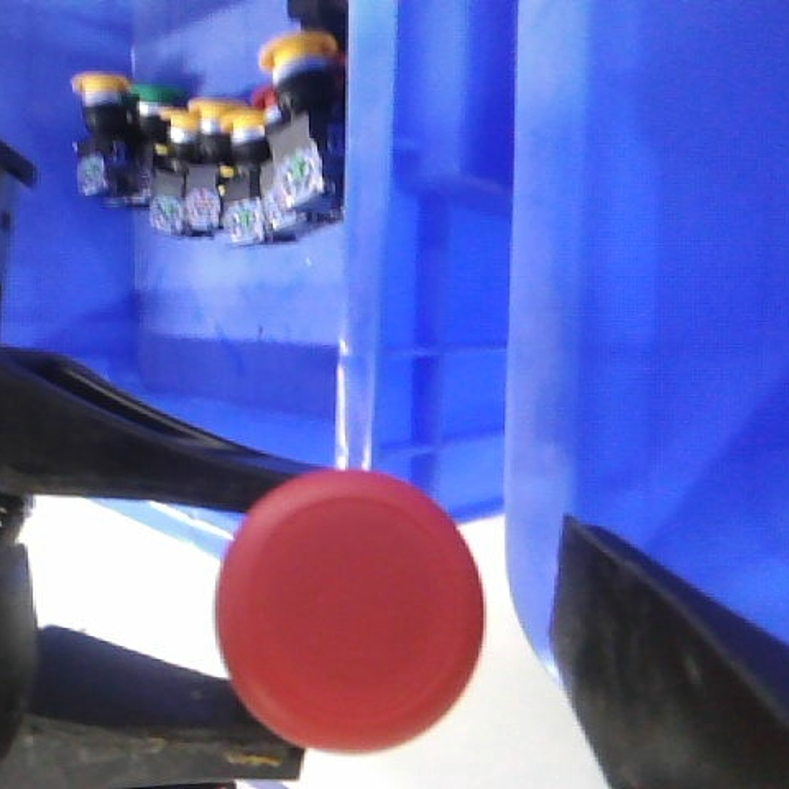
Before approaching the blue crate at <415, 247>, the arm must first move 3.2 centimeters right and 3.1 centimeters up.
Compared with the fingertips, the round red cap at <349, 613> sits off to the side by 0.7 centimeters right.
